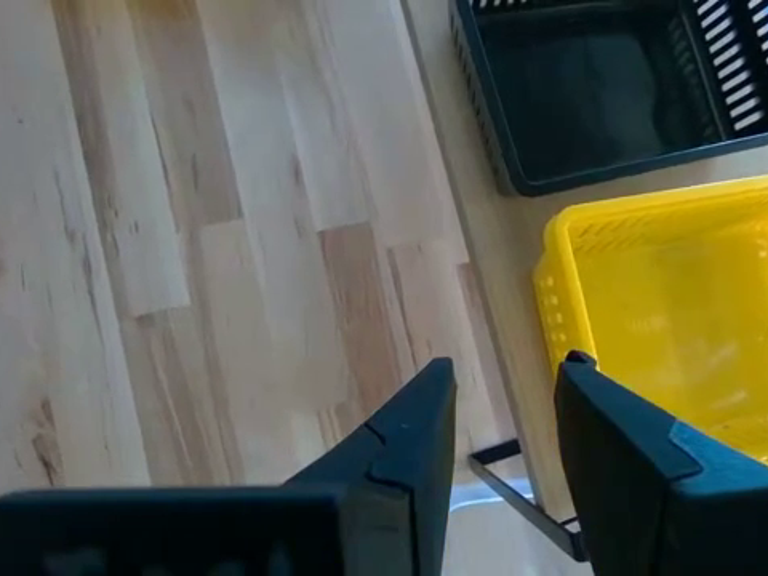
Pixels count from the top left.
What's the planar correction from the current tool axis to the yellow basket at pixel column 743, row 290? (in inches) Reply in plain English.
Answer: It's 4.9 inches right and 1.2 inches down.
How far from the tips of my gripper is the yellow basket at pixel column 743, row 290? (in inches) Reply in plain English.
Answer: Roughly 7.3 inches.
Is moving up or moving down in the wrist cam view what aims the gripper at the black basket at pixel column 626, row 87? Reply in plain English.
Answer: It's up.
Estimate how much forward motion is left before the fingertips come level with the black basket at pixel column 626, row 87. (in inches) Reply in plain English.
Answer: Roughly 7.3 inches ahead of the tips.
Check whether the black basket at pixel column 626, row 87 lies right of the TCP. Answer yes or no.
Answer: Yes
